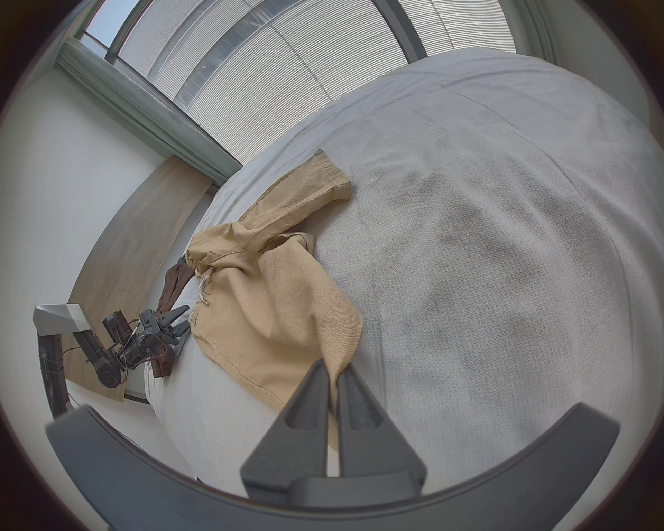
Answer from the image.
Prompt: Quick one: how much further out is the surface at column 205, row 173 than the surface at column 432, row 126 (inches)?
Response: 33.8 in

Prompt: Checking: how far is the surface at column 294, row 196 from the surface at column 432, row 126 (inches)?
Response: 9.6 in

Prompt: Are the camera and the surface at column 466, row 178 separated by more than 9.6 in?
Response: no

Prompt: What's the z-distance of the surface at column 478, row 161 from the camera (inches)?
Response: 5.4 in

